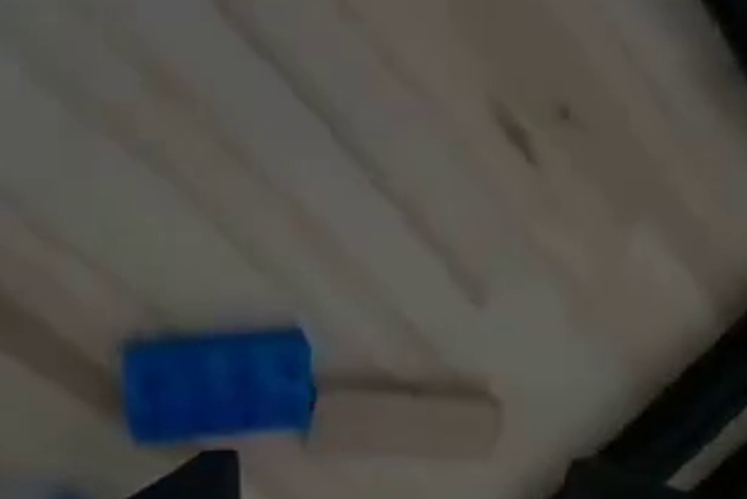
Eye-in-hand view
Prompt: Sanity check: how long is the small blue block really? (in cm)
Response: 6.5 cm.

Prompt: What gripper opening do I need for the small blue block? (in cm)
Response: 3.6 cm.

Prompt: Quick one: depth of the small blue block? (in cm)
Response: 27.6 cm.

